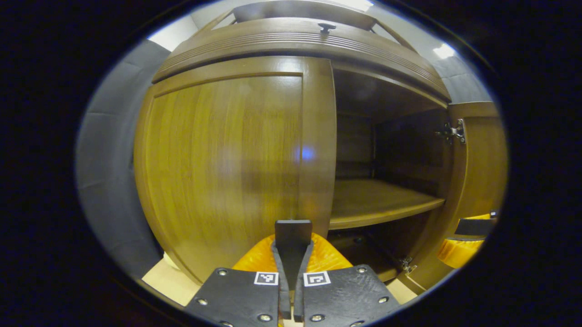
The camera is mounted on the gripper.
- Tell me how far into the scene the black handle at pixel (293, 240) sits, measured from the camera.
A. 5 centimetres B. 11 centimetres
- B
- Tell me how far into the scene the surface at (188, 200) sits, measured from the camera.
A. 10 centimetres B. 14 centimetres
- B
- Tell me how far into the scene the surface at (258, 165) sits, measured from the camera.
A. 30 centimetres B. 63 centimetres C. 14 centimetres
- C
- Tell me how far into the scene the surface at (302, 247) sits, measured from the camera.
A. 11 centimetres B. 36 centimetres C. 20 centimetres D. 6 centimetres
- A
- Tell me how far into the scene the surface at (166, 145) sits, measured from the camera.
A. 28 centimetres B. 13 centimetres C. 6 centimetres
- B
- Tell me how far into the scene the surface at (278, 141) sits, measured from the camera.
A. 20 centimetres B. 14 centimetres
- B
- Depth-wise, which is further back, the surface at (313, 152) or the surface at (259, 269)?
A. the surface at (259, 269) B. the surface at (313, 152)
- B
